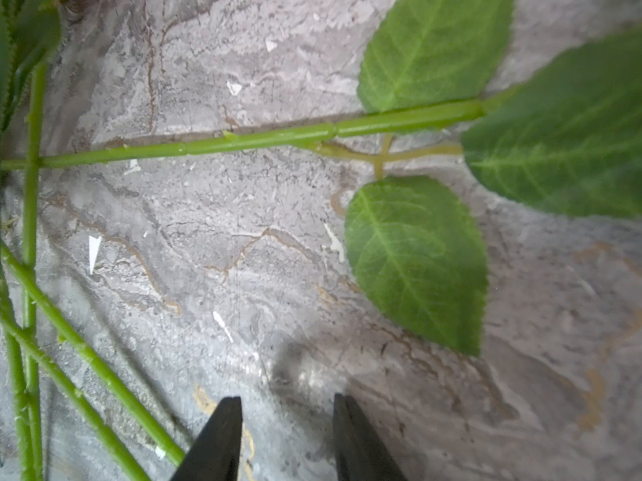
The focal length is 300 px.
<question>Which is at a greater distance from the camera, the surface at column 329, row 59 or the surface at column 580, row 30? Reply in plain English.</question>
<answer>It would be the surface at column 329, row 59.</answer>
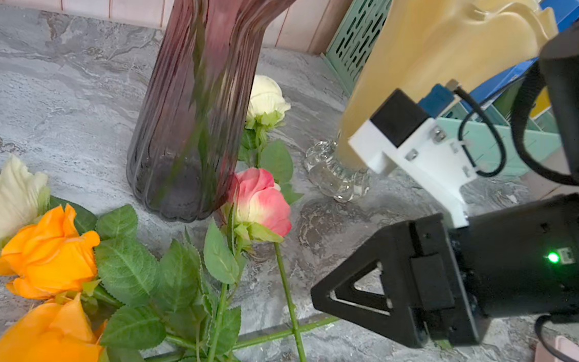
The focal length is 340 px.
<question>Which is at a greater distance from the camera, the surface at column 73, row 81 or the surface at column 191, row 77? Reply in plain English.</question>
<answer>It would be the surface at column 73, row 81.</answer>
